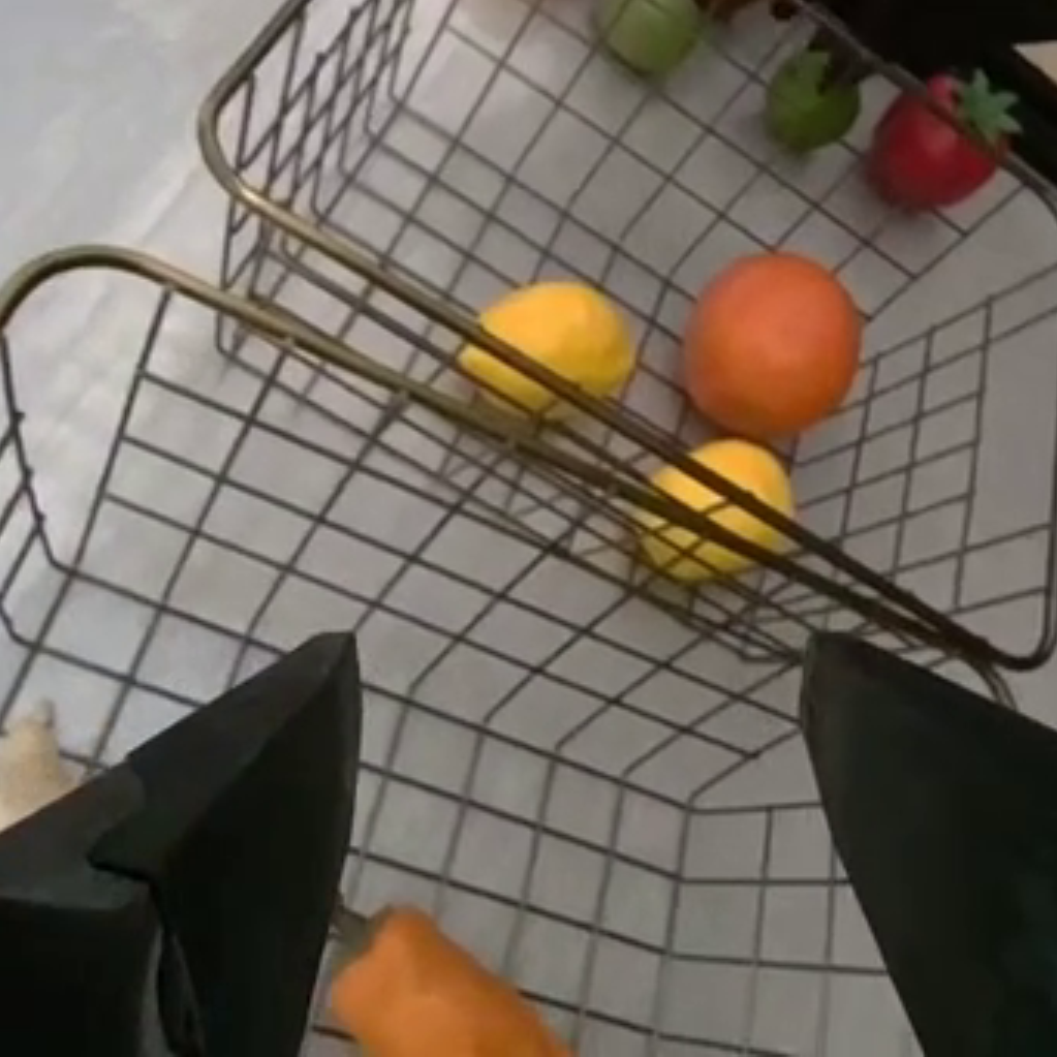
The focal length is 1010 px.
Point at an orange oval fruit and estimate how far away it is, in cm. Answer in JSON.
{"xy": [773, 327], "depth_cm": 39.7}
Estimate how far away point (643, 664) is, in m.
0.39
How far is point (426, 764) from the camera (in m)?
0.34
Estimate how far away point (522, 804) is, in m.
0.35
